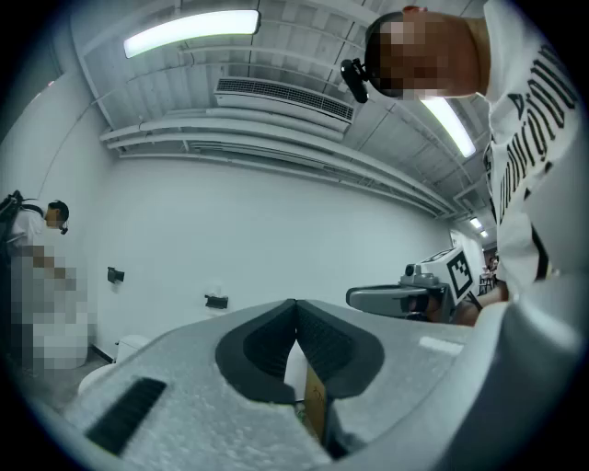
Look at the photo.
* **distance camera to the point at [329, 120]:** 1.04 m.
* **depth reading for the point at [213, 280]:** 1.06 m.
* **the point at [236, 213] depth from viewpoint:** 1.29 m.
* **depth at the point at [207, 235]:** 1.17 m.
